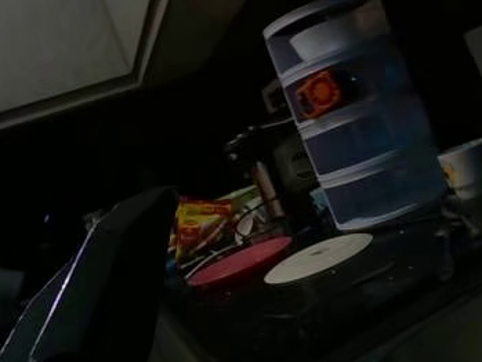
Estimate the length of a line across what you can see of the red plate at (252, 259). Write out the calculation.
Physical size ~ 19.6 cm
Edge pixels: (190, 284), (289, 245)
Size in pixels = sqrt((289 - 190)**2 + (284 - 245)**2) = 106 px
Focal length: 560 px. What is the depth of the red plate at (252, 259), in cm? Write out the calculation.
Depth = focal length * physical size / size in pixels = 560 * 19.6 / 106 = 103.5 cm
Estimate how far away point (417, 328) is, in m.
0.581
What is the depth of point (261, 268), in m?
1.000
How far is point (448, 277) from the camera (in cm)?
62.6
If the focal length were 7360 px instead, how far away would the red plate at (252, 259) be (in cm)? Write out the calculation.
Depth = focal length * physical size / size in pixels = 7360 * 19.6 / 106 = 1360.9 cm
